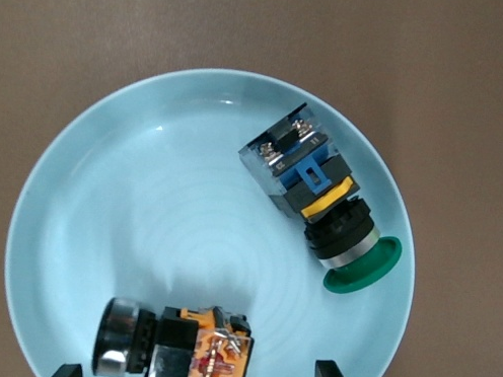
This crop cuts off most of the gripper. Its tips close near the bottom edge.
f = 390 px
### Verify: TCP axis passes within 1 in of the plate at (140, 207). (yes/no)
No

